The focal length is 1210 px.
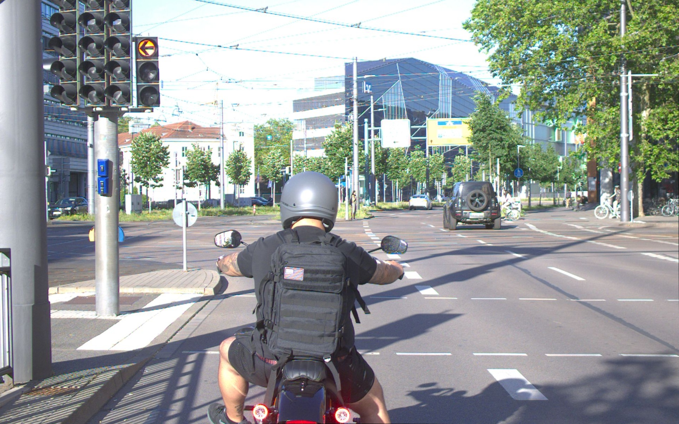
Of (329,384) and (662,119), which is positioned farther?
(662,119)

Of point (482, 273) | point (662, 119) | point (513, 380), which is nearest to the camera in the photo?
point (513, 380)

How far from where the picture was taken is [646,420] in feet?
26.9

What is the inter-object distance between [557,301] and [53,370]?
31.9ft

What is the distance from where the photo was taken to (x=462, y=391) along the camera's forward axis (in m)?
9.38

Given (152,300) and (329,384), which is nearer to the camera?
(329,384)

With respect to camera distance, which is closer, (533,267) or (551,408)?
(551,408)

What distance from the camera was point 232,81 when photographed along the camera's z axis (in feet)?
145

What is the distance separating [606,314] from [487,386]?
20.4ft

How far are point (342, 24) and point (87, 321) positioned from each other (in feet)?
55.4

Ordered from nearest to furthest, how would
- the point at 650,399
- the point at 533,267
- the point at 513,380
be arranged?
the point at 650,399 → the point at 513,380 → the point at 533,267

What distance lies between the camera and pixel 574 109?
2549 inches

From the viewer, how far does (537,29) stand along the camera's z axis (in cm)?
6358

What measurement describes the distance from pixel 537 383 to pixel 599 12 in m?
55.1

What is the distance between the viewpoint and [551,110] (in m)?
67.8

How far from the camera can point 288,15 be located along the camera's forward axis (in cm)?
2766

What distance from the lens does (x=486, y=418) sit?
822cm

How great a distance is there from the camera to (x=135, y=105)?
544 inches

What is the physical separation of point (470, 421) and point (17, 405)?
296 centimetres

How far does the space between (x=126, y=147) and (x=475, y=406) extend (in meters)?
6.82

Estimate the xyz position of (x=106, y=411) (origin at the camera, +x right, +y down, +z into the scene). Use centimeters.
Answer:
(-157, 137, 824)

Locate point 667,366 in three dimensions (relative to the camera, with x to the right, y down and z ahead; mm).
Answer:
(2922, 1393, 10709)

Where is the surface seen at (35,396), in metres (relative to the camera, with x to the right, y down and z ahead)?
(-2.05, 1.28, 8.24)
